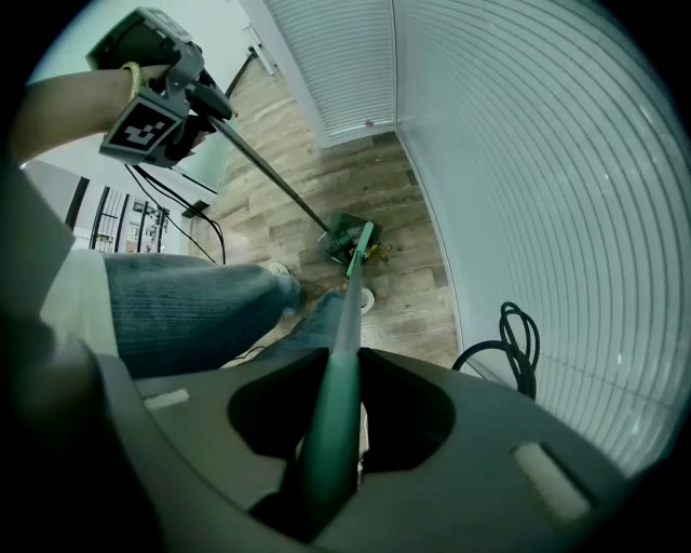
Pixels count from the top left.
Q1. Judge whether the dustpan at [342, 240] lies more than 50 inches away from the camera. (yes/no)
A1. No

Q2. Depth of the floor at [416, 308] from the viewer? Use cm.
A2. 71.5 centimeters

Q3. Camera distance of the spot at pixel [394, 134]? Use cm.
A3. 81.9 centimeters

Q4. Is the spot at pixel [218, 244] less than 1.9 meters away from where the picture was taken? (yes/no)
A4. Yes

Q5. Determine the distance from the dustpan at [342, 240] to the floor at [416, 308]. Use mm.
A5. 477 millimeters

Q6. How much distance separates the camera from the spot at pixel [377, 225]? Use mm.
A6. 788 millimeters

